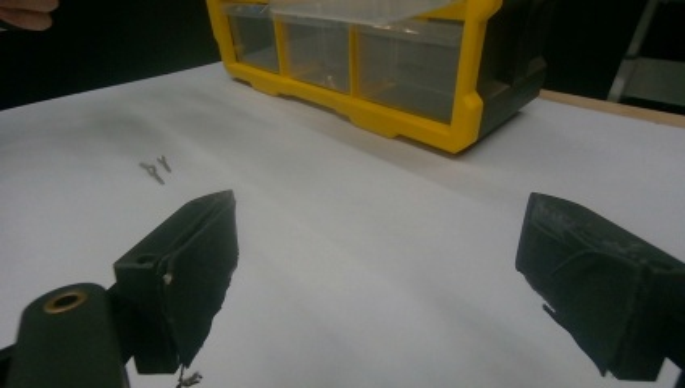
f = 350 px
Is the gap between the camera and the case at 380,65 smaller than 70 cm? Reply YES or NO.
YES

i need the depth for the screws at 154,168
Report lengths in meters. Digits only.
0.311

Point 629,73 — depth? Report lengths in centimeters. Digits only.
105.2

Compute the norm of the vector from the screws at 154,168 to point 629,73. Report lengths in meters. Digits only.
1.321

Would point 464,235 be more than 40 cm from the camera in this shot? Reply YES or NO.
NO

